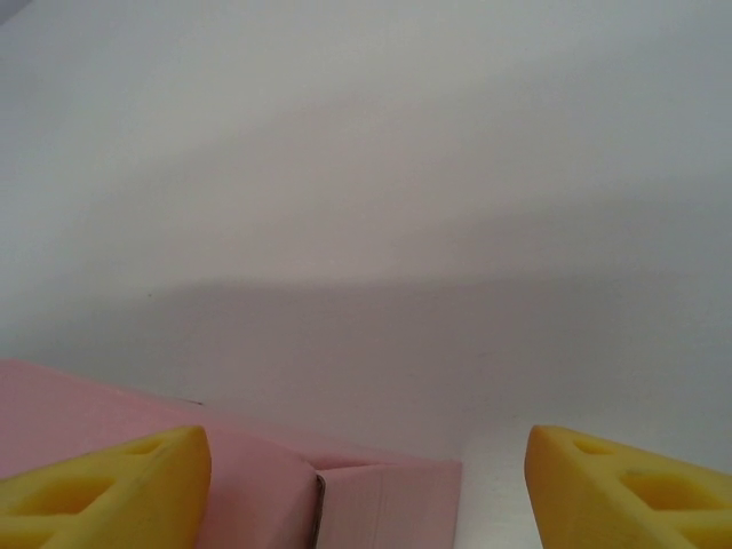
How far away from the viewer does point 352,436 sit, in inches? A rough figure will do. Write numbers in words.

Eight inches.

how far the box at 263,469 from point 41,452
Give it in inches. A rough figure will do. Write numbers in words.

Three inches.

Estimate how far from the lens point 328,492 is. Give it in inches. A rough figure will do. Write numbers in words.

Four inches.

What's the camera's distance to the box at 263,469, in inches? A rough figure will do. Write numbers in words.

Four inches.

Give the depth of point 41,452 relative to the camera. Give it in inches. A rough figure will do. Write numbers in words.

Five inches.

